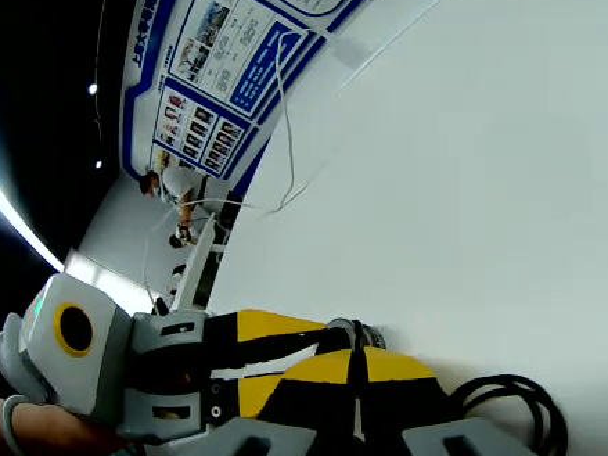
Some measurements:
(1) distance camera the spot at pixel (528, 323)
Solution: about 7.6 cm
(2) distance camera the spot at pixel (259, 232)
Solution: about 48.2 cm
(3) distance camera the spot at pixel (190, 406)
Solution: about 11.9 cm
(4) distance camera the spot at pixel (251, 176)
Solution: about 364.4 cm
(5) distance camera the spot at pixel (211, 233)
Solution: about 222.2 cm
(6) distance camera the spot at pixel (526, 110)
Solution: about 10.6 cm
